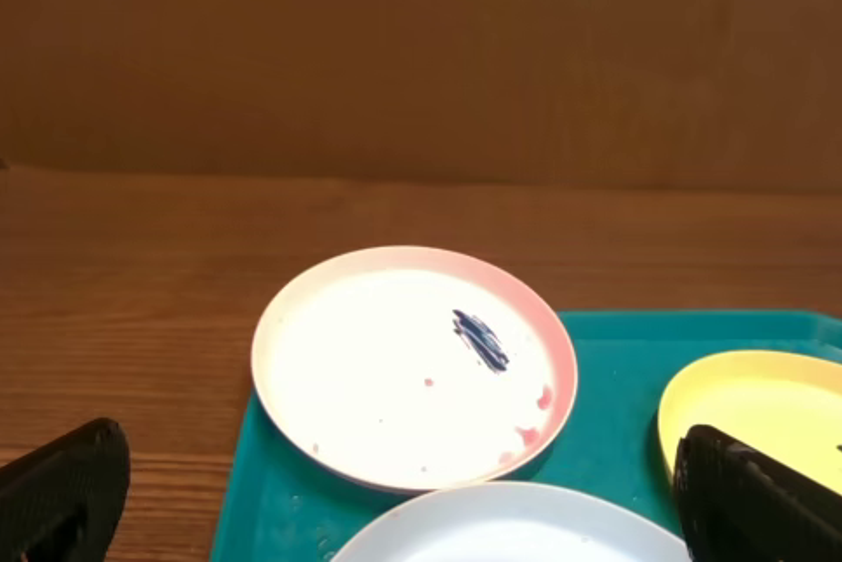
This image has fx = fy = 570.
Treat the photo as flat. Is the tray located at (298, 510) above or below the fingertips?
Below
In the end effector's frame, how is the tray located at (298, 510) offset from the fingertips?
4.9 centimetres to the left, 15.5 centimetres down and 11.3 centimetres forward
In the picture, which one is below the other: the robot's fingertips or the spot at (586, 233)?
The robot's fingertips
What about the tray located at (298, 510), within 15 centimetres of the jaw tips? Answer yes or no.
No
